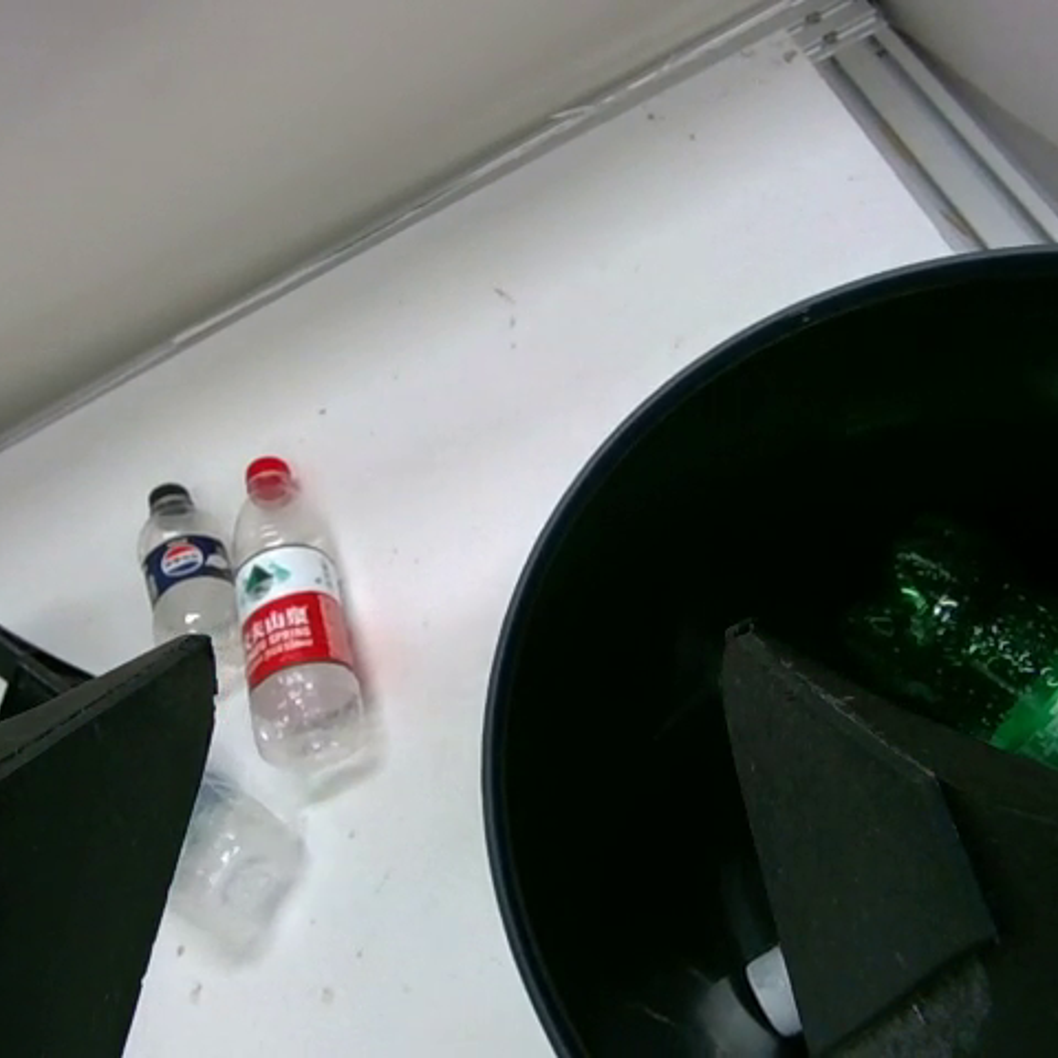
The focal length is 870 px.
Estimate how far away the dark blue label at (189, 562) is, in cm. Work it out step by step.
Actual size ≈ 5.3 cm
Edge pixels: (146, 575), (226, 552)
Size in pixels = sqrt((226 - 146)^2 + (575 - 552)^2) = 83 px
Distance = focal length * actual size / size in pixels = 870 * 5.3 / 83 = 55.6 cm
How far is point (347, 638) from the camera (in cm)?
52.5
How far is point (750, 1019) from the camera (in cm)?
32.6
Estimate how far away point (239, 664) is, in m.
0.572
